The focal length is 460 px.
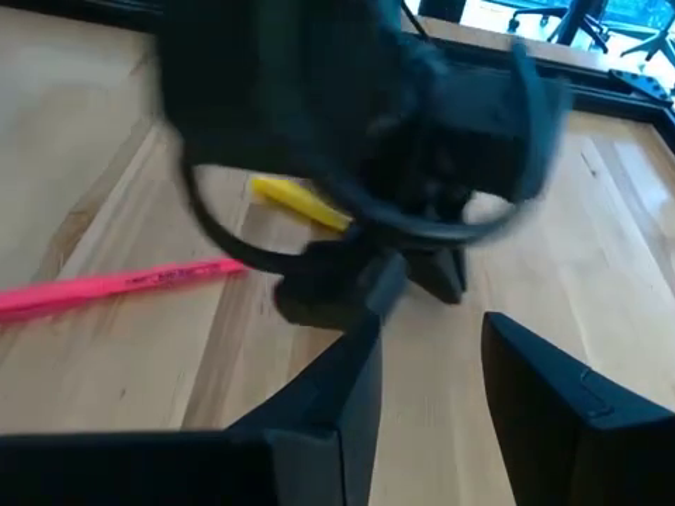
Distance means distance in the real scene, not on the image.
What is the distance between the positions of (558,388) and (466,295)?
9.02 inches

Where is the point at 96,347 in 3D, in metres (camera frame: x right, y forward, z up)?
(-0.120, 0.242, -0.048)

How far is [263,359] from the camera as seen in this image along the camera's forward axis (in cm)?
24.5

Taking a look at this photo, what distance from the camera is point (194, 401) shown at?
0.746 feet

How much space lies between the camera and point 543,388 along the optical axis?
0.216ft

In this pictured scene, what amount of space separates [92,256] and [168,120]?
189 millimetres

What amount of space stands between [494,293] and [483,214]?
8.0 cm

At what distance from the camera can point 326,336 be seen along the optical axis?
0.26m

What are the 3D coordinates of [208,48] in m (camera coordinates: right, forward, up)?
(-0.030, 0.113, 0.049)

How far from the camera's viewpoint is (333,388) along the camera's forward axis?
0.228 ft

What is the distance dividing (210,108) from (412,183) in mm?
103

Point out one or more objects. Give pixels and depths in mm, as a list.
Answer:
- yellow pencil (297,201): 321 mm
- pink-red pen (113,286): 260 mm

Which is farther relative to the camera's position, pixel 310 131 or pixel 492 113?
pixel 492 113

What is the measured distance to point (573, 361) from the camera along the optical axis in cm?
7.3

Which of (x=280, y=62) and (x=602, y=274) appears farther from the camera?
(x=602, y=274)

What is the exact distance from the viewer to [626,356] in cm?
26.7

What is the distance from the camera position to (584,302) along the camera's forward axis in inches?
11.55

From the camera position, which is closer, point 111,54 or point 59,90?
point 59,90
